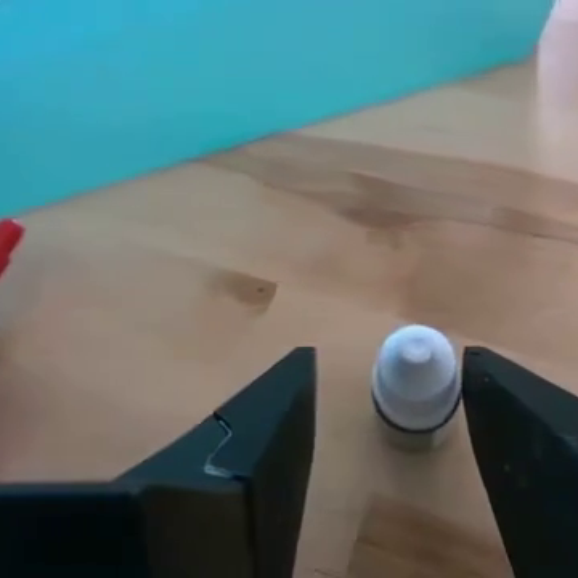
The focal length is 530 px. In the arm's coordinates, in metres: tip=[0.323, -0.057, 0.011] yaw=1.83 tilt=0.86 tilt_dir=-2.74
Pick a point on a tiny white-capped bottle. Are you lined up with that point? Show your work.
Tiny white-capped bottle: at (413, 386)
Spot straight below the gripper: (401, 376)
Offset right in the image ≈ 0.003 m
Offset up in the image ≈ -0.002 m
Image right, in the arm's axes = (cos(yaw), sin(yaw)) = (cos(1.83), sin(1.83)) = (-0.256, 0.967)
Image up, in the arm's axes = (-sin(yaw), cos(yaw)) = (-0.967, -0.256)
Move = offset right * image right + offset up * image up = 0.003 * (-0.256, 0.967) + (-0.002) * (-0.967, -0.256) = (0.001, 0.003) m
Target = tip + move = (0.323, -0.057) + (0.001, 0.003) = (0.324, -0.054) m
Distance to move = sqrt(0.001^2 + 0.003^2) = 0.003 m
Lined up (within 0.02 m)? 0.003 < 0.02, so yes
